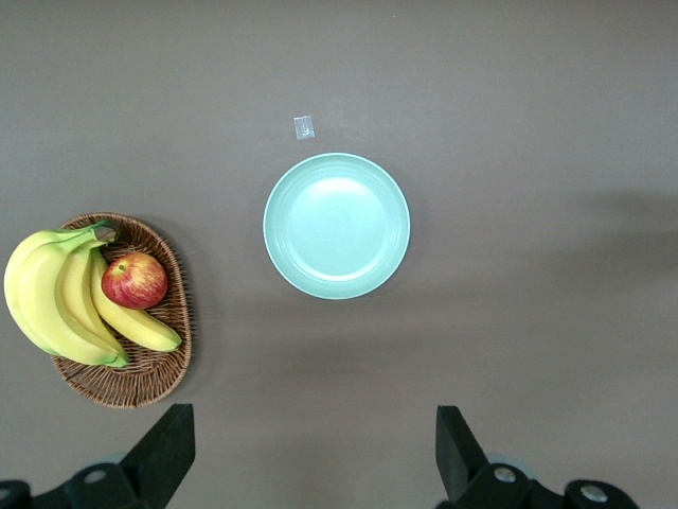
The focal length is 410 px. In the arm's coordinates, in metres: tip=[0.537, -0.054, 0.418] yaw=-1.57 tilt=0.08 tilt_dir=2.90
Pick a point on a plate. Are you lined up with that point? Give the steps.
Plate: pixel (335, 214)
Where the gripper would land: (340, 254)
Error right in the image ≈ -0.006 m
Error up in the image ≈ 0.055 m
Image right, in the arm's axes = (cos(yaw), sin(yaw)) = (cos(-1.57), sin(-1.57)) = (0.001, -1.000)
Image up, in the arm's axes = (-sin(yaw), cos(yaw)) = (1.000, 0.001)
Move = error right · image right + error up · image up = -0.006 · (0.001, -1.000) + 0.055 · (1.000, 0.001) = (0.055, 0.006) m
New position = tip + move = (0.537, -0.054) + (0.055, 0.006) = (0.592, -0.048) m
Length of the move = √(0.055² + 0.006²) = 0.055 m
Lined up (within 0.02 m)? 0.055 ≥ 0.02, so no
